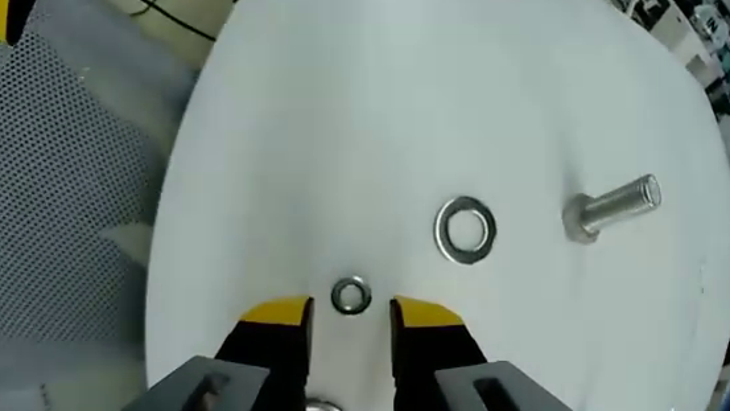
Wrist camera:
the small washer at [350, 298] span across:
0.019 m.
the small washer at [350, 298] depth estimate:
0.123 m.
